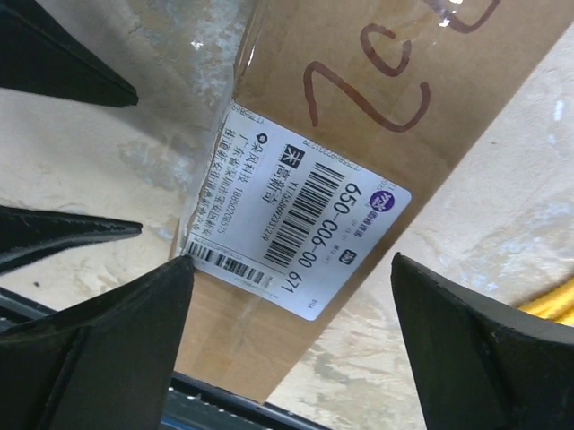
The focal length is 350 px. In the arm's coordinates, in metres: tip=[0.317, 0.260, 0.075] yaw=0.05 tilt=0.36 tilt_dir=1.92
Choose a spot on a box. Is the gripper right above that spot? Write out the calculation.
Box: pixel (363, 98)
Going straight down, the gripper lands at: (290, 262)
Offset right in the image ~ 0.023 m
Offset up in the image ~ 0.071 m
Image right, in the arm's axes = (cos(yaw), sin(yaw)) = (cos(0.05), sin(0.05)) = (0.999, 0.050)
Image up, in the arm's axes = (-sin(yaw), cos(yaw)) = (-0.050, 0.999)
Move = offset right * image right + offset up * image up = 0.023 * (0.999, 0.050) + 0.071 * (-0.050, 0.999) = (0.019, 0.072) m
New position = tip + move = (0.317, 0.260) + (0.019, 0.072) = (0.336, 0.332) m
Length of the move = sqrt(0.019**2 + 0.072**2) = 0.074 m
Lined up (within 0.02 m)? 0.074 >= 0.02, so no
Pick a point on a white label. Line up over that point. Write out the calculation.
White label: pixel (291, 215)
Going straight down, the gripper lands at: (290, 262)
Offset right in the image ~ 0.001 m
Offset up in the image ~ 0.029 m
Image right, in the arm's axes = (cos(yaw), sin(yaw)) = (cos(0.05), sin(0.05)) = (0.999, 0.050)
Image up, in the arm's axes = (-sin(yaw), cos(yaw)) = (-0.050, 0.999)
Move = offset right * image right + offset up * image up = 0.001 * (0.999, 0.050) + 0.029 * (-0.050, 0.999) = (0.000, 0.029) m
New position = tip + move = (0.317, 0.260) + (0.000, 0.029) = (0.317, 0.289) m
Length of the move = sqrt(0.000**2 + 0.029**2) = 0.029 m
Lined up before the move (within 0.02 m)? 0.029 >= 0.02, so no
